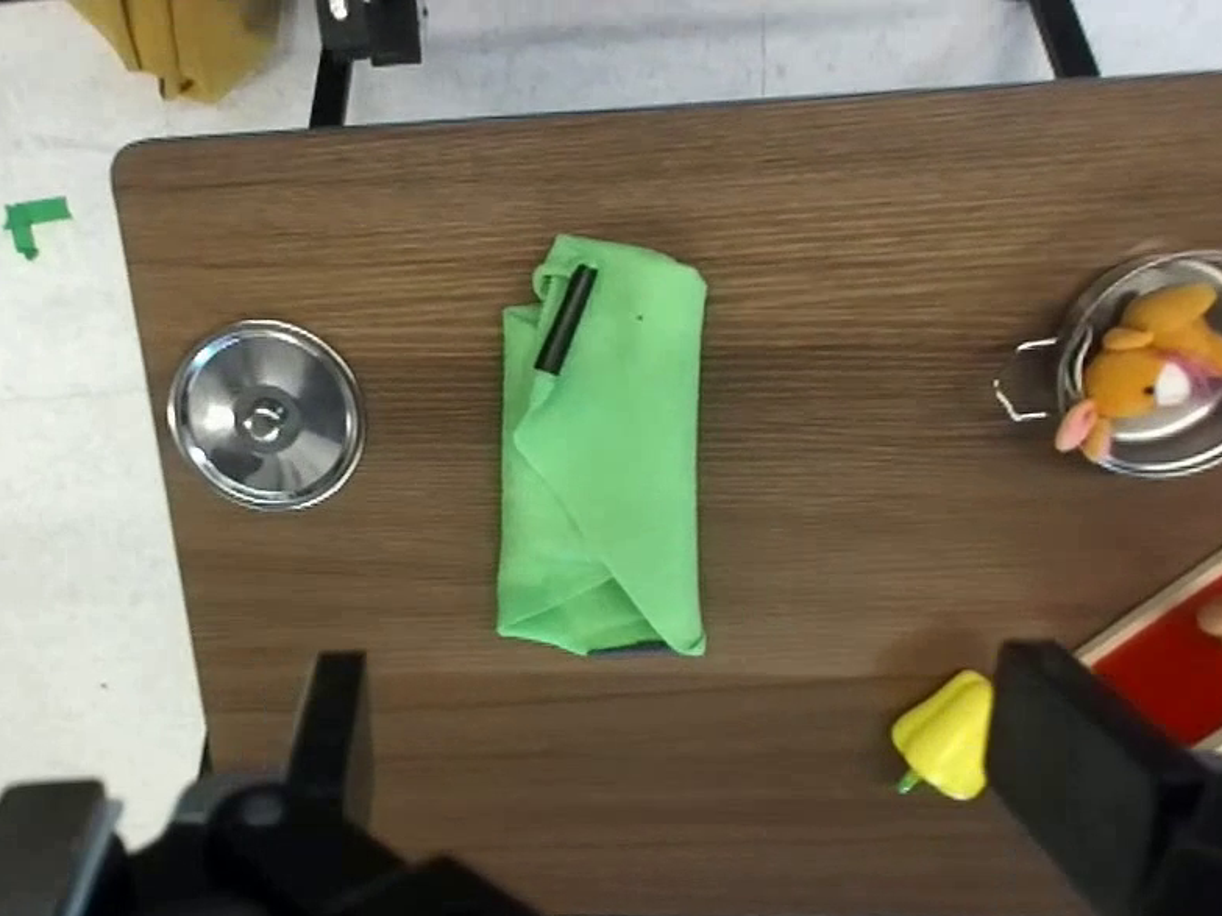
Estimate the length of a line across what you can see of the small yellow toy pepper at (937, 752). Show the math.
Actual span ≈ 6.1 cm
Opposite edges: (934, 791), (945, 682)
Apparent span = √((945 - 934)² + (791 - 682)²) = 110 px
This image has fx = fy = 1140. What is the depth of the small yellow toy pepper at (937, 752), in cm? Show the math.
Distance from the camera = focal length · actual span / apparent span = 1140 · 6.1 / 110 = 63.2 cm
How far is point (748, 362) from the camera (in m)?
0.570
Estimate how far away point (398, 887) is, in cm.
9.4
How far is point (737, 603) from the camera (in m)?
0.633
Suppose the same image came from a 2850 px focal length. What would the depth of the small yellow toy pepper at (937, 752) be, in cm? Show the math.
Distance from the camera = focal length · actual span / apparent span = 2850 · 6.1 / 110 = 158.0 cm
